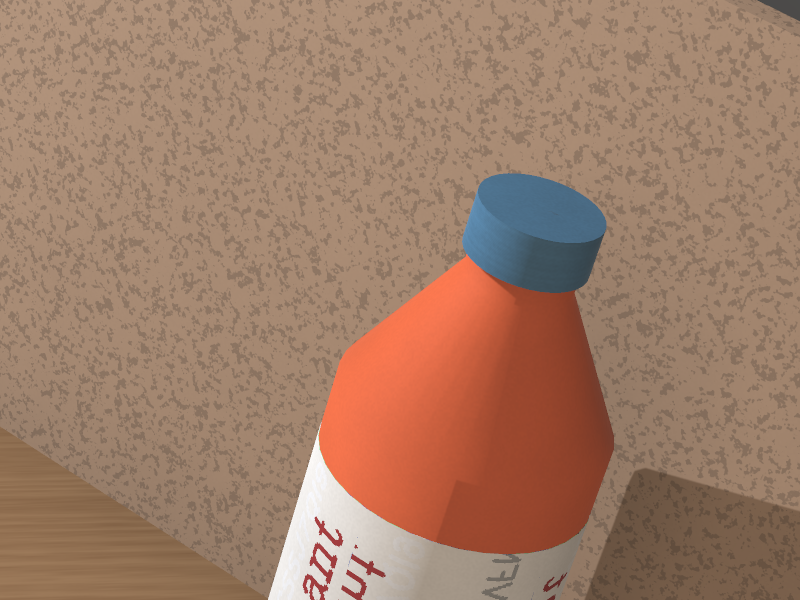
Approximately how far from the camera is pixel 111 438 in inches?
30.16

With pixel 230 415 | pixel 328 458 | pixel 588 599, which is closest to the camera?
pixel 328 458

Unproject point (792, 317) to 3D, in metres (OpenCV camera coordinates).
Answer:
(0.093, 0.004, 0.635)

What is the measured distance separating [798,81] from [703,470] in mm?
104

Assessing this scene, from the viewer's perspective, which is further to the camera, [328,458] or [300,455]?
[300,455]

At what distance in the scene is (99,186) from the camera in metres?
0.741

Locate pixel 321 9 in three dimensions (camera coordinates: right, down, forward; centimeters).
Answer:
(-2.0, -7.4, 68.3)

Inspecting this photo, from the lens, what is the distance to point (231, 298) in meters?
0.727

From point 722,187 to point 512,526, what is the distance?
97mm

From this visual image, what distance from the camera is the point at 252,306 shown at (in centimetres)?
72.4

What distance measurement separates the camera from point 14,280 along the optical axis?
2.521ft

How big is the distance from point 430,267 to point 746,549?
107 mm

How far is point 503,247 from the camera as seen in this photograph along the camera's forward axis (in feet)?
1.940

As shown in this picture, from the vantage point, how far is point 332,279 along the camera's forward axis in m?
0.706

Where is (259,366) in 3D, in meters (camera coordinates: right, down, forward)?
(-0.038, 0.018, 0.728)

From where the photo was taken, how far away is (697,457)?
0.661 m

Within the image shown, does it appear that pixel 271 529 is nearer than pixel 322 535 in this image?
No

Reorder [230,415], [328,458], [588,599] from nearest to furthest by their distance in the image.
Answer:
[328,458]
[588,599]
[230,415]

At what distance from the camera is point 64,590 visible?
73.0 cm

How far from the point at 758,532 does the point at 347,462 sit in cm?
11.1

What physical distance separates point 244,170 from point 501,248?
0.137m
